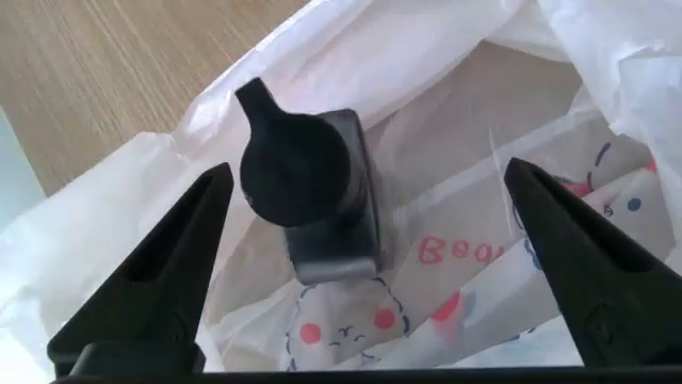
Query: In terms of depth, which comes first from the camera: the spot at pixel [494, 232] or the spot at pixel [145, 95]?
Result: The spot at pixel [494, 232]
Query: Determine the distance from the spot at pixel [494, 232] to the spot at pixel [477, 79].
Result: 82 millimetres
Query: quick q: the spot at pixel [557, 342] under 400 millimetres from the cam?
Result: Yep
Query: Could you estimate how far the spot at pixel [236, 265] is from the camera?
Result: 196 millimetres
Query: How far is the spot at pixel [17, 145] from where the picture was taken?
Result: 261 millimetres
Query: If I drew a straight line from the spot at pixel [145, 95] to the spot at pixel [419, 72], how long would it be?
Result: 201 millimetres
